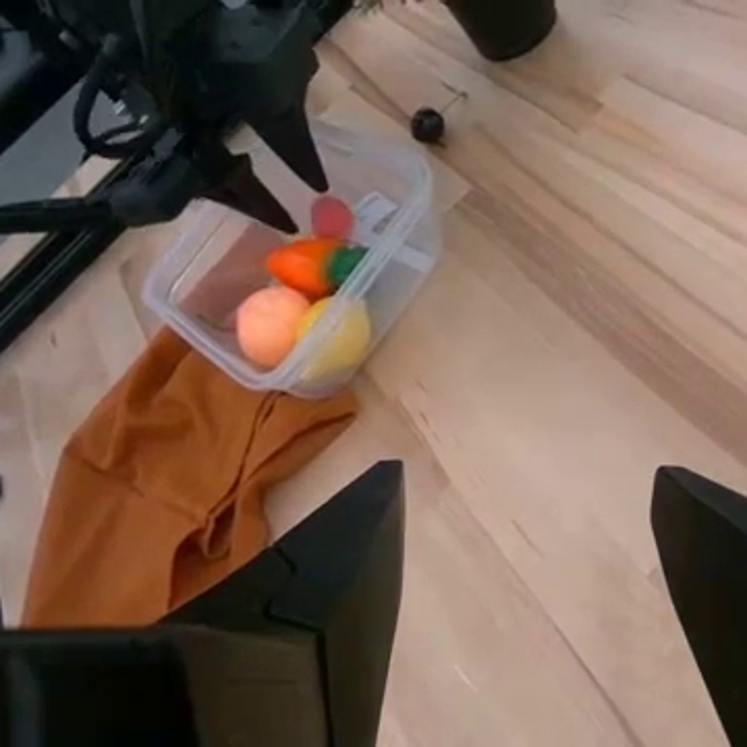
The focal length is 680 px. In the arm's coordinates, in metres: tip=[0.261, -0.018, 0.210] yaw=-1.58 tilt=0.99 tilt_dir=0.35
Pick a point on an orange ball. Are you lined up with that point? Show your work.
Orange ball: pixel (268, 314)
Spot straight below the gripper: (738, 668)
Gap right in the image ≈ -0.229 m
Gap up in the image ≈ 0.216 m
Image right, in the arm's axes = (cos(yaw), sin(yaw)) = (cos(-1.58), sin(-1.58)) = (-0.009, -1.000)
Image up, in the arm's axes = (-sin(yaw), cos(yaw)) = (1.000, -0.009)
Move = gap right × image right + gap up × image up = -0.229 × (-0.009, -1.000) + 0.216 × (1.000, -0.009) = (0.218, 0.227) m
Target = tip + move = (0.261, -0.018) + (0.218, 0.227) = (0.479, 0.209) m
Length of the move = √(0.218² + 0.227²) = 0.315 m
Lined up (within 0.02 m)? 0.315 ≥ 0.02, so no
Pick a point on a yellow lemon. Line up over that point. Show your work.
Yellow lemon: pixel (343, 351)
Spot straight below the gripper: (738, 668)
Gap right in the image ≈ -0.182 m
Gap up in the image ≈ 0.183 m
Image right, in the arm's axes = (cos(yaw), sin(yaw)) = (cos(-1.58), sin(-1.58)) = (-0.009, -1.000)
Image up, in the arm's axes = (-sin(yaw), cos(yaw)) = (1.000, -0.009)
Move = gap right × image right + gap up × image up = -0.182 × (-0.009, -1.000) + 0.183 × (1.000, -0.009) = (0.185, 0.180) m
Target = tip + move = (0.261, -0.018) + (0.185, 0.180) = (0.446, 0.162) m
Length of the move = √(0.185² + 0.180²) = 0.258 m
Lined up before the move (within 0.02 m)? 0.258 ≥ 0.02, so no
